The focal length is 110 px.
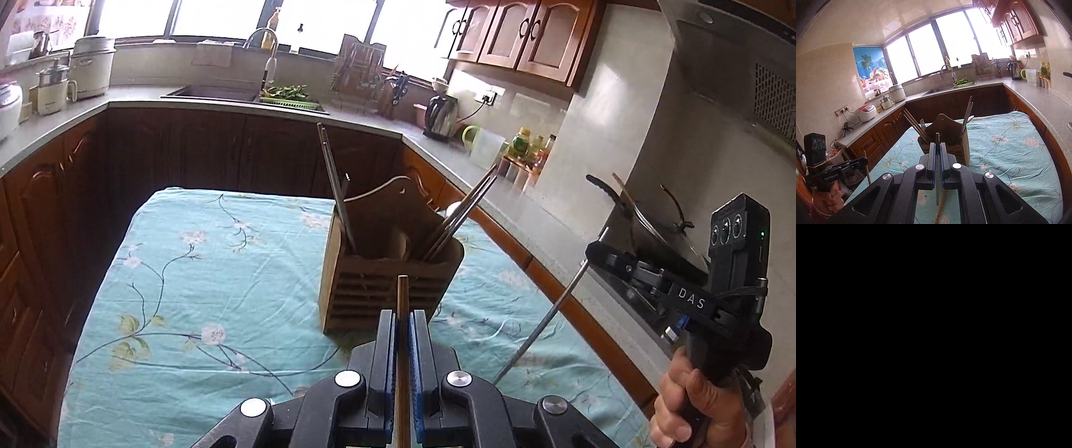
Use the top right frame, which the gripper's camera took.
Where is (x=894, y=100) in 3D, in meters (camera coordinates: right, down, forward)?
(-0.708, -0.302, 1.715)

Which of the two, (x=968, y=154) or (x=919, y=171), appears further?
(x=968, y=154)

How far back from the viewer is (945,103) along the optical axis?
4.676 feet

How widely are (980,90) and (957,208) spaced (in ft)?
4.055

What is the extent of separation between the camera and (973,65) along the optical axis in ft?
4.551

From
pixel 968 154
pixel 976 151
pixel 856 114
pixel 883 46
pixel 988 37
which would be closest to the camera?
pixel 968 154

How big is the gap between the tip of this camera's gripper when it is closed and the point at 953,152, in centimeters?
18.9

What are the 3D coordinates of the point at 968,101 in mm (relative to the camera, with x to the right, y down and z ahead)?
(414, -218, 1306)

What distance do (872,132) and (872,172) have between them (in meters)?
0.761

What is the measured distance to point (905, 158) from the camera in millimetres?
472

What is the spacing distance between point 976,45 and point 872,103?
213.5cm

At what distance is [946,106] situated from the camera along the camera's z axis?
144.9cm

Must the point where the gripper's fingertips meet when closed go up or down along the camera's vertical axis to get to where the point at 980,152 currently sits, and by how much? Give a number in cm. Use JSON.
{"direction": "down", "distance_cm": 9.4}

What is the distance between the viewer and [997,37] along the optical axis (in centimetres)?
117.9

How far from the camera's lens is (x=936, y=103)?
147.4cm

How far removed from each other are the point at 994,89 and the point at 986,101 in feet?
0.628

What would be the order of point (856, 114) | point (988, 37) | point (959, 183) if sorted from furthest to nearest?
1. point (988, 37)
2. point (856, 114)
3. point (959, 183)

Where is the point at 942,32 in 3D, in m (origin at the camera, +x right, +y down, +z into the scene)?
(0.119, -1.658, 1.554)

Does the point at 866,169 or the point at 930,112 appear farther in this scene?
the point at 930,112

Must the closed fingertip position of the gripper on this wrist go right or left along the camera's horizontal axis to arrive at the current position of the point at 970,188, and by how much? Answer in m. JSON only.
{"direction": "right", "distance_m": 0.021}

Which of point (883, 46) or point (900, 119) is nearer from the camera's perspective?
point (900, 119)

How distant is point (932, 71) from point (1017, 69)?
5.216ft

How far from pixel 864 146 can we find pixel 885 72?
5.980 ft

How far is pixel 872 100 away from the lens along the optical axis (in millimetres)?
1630

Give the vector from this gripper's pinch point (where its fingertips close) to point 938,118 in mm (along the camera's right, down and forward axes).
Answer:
(6, -35, 219)

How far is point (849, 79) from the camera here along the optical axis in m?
1.198

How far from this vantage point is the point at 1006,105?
1059 mm
